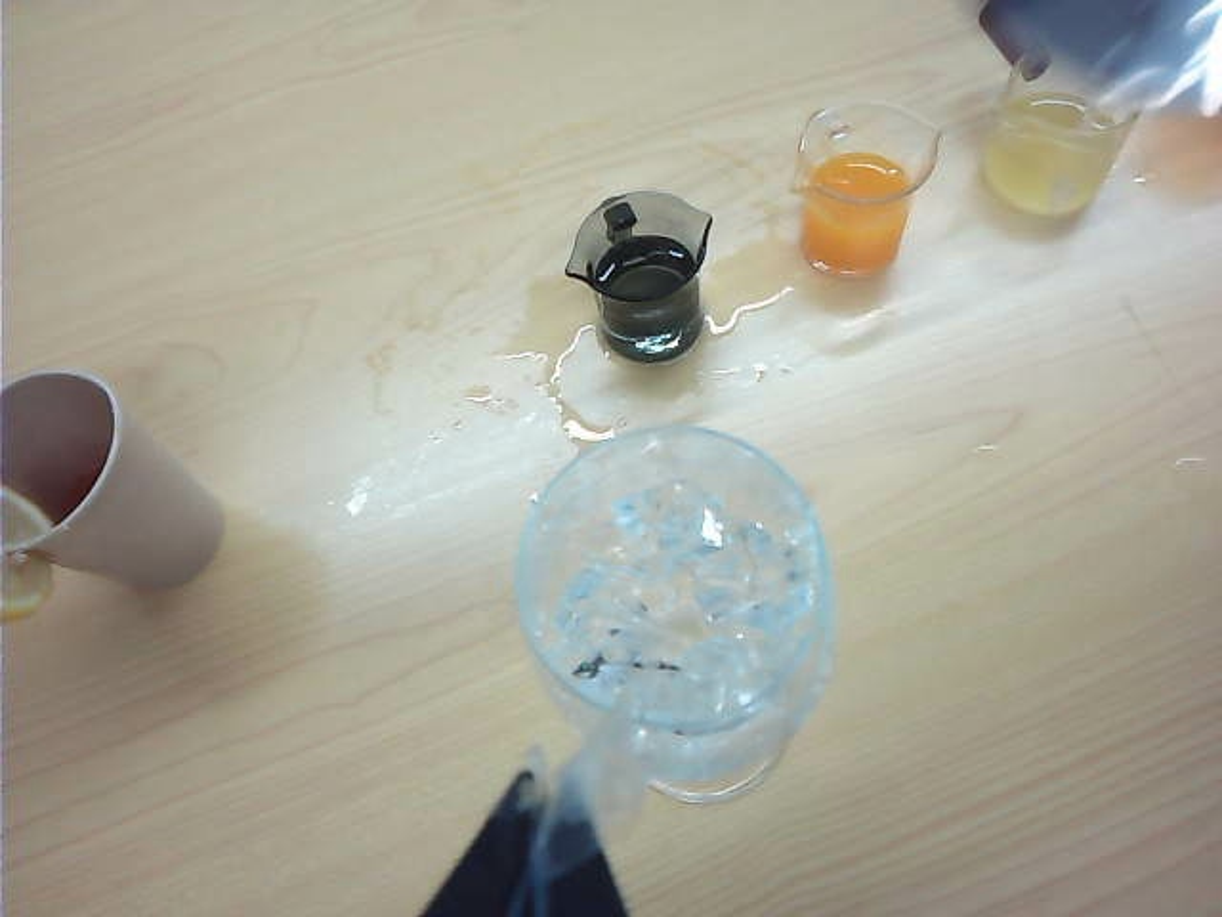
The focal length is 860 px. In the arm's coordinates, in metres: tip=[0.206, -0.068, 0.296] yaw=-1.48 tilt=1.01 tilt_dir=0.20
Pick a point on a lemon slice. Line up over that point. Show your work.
Lemon slice: pixel (27, 572)
Spot straight below the gripper: (719, 902)
Error right in the image ~ -0.245 m
Error up in the image ~ 0.103 m
Image right, in the arm's axes = (cos(yaw), sin(yaw)) = (cos(-1.48), sin(-1.48)) = (0.091, -0.996)
Image up, in the arm's axes = (-sin(yaw), cos(yaw)) = (0.996, 0.091)
Move = error right * image right + error up * image up = -0.245 * (0.091, -0.996) + 0.103 * (0.996, 0.091) = (0.080, 0.253) m
New position = tip + move = (0.206, -0.068) + (0.080, 0.253) = (0.286, 0.185) m
Length of the move = sqrt(0.080**2 + 0.253**2) = 0.265 m
Lined up already (within 0.02 m)? 0.265 >= 0.02, so no
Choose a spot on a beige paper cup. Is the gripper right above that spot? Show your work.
Beige paper cup: pixel (134, 520)
Spot straight below the gripper: (719, 902)
Error right in the image ~ -0.224 m
Error up in the image ~ 0.131 m
Image right, in the arm's axes = (cos(yaw), sin(yaw)) = (cos(-1.48), sin(-1.48)) = (0.091, -0.996)
Image up, in the arm's axes = (-sin(yaw), cos(yaw)) = (0.996, 0.091)
Move = error right * image right + error up * image up = -0.224 * (0.091, -0.996) + 0.131 * (0.996, 0.091) = (0.110, 0.235) m
New position = tip + move = (0.206, -0.068) + (0.110, 0.235) = (0.316, 0.167) m
Length of the move = sqrt(0.110**2 + 0.235**2) = 0.259 m
Lined up (within 0.02 m)? 0.259 >= 0.02, so no
